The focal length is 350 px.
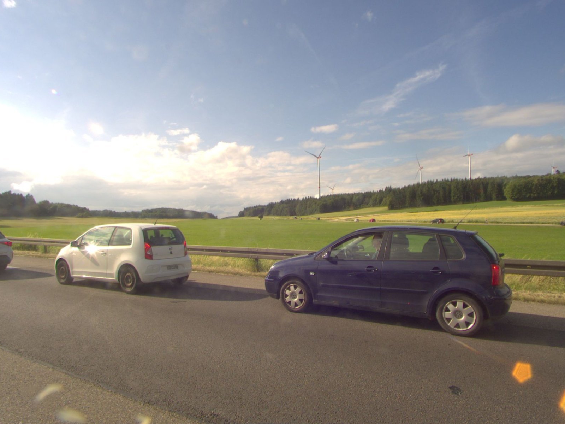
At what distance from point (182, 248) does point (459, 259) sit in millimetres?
5774

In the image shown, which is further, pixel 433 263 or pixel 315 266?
pixel 315 266

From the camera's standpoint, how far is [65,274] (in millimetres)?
8200

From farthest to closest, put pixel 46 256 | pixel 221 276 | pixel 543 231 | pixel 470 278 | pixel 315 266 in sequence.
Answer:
pixel 543 231 > pixel 46 256 > pixel 221 276 > pixel 315 266 > pixel 470 278

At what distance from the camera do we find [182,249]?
8040 mm

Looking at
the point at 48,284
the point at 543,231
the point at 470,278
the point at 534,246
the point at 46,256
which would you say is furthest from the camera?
the point at 543,231

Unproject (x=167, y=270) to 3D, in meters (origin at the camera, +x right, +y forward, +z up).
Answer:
(-2.54, 7.54, -1.24)

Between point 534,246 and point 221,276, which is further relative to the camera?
point 534,246

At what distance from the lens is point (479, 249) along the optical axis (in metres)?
4.72

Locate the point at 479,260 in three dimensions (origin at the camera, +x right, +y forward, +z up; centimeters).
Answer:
(259, 467, -61)

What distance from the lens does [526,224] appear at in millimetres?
80938

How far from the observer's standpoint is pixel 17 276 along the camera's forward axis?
9.41 metres

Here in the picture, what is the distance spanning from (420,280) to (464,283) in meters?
0.53

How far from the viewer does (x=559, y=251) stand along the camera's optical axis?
30278 mm

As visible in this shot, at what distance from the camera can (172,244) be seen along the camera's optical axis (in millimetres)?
7736

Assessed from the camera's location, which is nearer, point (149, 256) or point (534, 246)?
point (149, 256)

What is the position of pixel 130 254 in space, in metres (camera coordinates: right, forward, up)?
(-3.25, 7.25, -0.86)

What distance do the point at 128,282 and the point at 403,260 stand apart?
5.51 meters

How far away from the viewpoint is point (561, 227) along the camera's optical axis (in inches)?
2551

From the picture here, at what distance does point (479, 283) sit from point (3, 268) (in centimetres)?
1319

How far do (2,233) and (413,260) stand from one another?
38.3 ft

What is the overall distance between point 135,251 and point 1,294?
2890 mm

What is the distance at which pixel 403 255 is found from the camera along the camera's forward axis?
5748 millimetres
